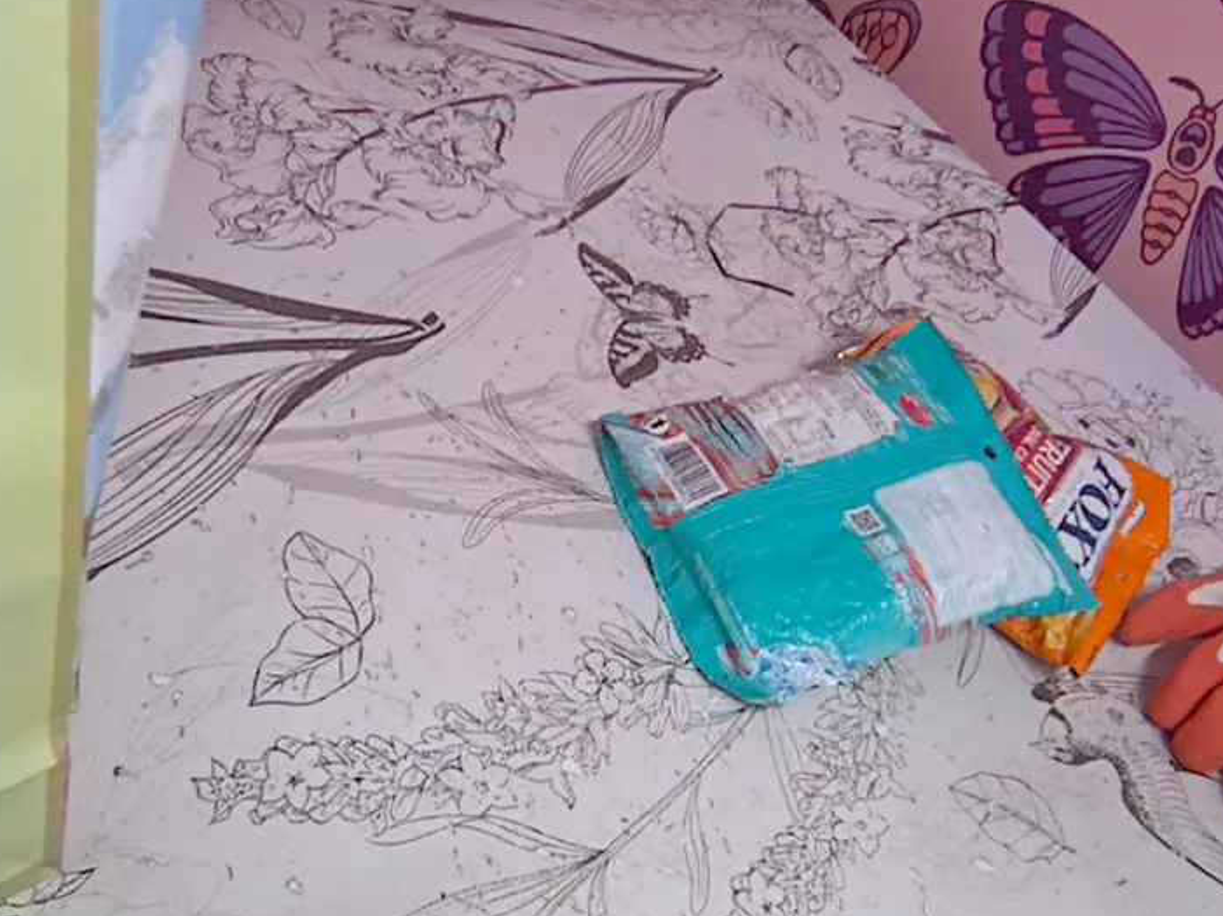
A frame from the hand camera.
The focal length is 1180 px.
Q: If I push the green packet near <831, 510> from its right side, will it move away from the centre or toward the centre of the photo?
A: toward the centre
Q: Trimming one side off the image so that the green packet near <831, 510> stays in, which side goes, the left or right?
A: left
